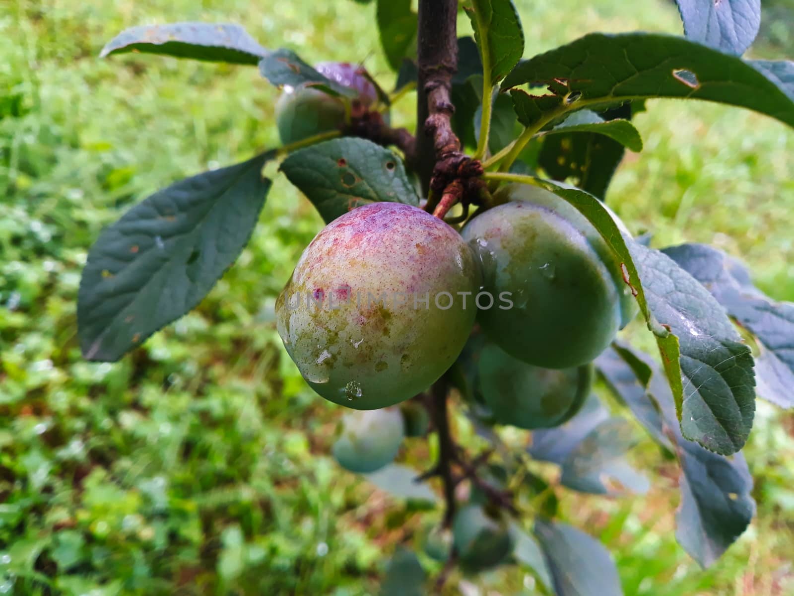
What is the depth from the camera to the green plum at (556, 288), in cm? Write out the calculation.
Opposite edges: (543, 189), (543, 368)
Actual size across the line of sight ≈ 3.4 cm
Apparent size = 368 - 189 = 179 px
Focal length ≈ 670 px
Distance from the camera = focal length * actual size / apparent size = 670 * 3.4 / 179 = 12.7 cm
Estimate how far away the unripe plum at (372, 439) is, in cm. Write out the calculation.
Opposite edges: (333, 443), (402, 442)
Actual size across the line of sight ≈ 2.3 cm
Apparent size = sqrt((402 - 333)^2 + (443 - 442)^2) = 69 px
Distance from the camera = focal length * actual size / apparent size = 670 * 2.3 / 69 = 22.3 cm
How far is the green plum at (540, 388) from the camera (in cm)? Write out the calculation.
Opposite edges: (476, 369), (589, 392)
Actual size across the line of sight ≈ 3.0 cm
Apparent size = sqrt((589 - 476)^2 + (392 - 369)^2) = 115 px
Distance from the camera = focal length * actual size / apparent size = 670 * 3.0 / 115 = 17.5 cm
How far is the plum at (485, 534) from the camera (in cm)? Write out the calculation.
Opposite edges: (476, 504), (476, 572)
Actual size across the line of sight ≈ 2.4 cm
Apparent size = 572 - 504 = 68 px
Distance from the camera = focal length * actual size / apparent size = 670 * 2.4 / 68 = 23.6 cm
